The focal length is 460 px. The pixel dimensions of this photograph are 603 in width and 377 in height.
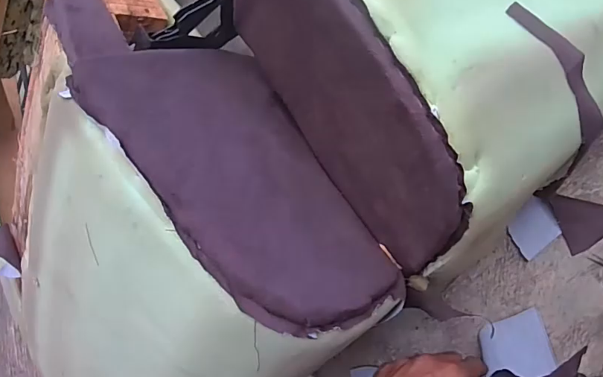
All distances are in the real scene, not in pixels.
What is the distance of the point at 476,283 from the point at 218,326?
1.389 ft

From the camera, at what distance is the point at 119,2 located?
1.303 feet

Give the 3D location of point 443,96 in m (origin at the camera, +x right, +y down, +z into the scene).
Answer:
(0.087, -0.057, 0.269)

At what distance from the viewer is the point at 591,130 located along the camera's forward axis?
1.122 feet

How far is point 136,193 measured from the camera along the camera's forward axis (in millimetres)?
291

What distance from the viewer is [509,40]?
29.8 cm

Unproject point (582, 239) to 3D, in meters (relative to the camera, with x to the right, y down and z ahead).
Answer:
(0.394, 0.076, 0.558)

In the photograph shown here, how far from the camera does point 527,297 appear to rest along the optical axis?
56.4 cm

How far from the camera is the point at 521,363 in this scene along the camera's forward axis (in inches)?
21.24

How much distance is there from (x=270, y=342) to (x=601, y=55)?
1.264ft

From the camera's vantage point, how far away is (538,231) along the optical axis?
1.869 feet

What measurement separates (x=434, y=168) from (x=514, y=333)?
0.410 meters

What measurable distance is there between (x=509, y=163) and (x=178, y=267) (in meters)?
0.233

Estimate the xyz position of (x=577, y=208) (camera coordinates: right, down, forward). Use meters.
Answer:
(0.392, 0.031, 0.569)

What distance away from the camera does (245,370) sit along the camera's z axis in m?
0.310

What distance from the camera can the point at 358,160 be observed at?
339 mm
